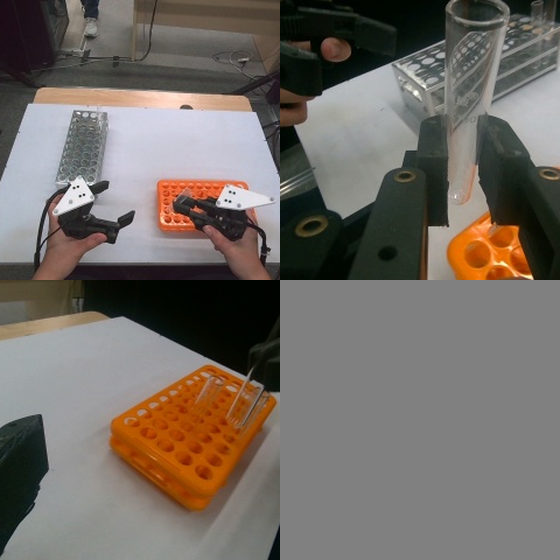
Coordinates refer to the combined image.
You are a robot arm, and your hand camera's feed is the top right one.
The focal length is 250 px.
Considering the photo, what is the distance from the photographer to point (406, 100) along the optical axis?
39.3 cm

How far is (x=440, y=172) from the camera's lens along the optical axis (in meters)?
0.074

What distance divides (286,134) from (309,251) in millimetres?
1554

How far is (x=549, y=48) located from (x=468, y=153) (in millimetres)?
369

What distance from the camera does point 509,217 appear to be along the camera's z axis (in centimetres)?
8.1

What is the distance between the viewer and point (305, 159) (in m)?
1.421

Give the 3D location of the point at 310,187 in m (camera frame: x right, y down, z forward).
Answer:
(-0.520, 0.227, 1.272)

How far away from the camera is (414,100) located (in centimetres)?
35.6

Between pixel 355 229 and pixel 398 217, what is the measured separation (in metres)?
0.016

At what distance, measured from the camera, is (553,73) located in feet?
1.301

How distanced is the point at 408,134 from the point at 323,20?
7.34 inches

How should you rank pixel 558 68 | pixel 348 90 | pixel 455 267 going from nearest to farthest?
pixel 455 267 < pixel 558 68 < pixel 348 90

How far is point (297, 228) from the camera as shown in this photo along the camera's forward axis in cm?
5.9

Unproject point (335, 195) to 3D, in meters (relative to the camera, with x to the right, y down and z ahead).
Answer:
(-0.099, 0.066, 0.311)

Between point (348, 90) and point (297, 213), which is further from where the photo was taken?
point (348, 90)

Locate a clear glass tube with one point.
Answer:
(468, 99)

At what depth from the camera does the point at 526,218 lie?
0.074 metres

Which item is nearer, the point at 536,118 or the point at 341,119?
the point at 536,118
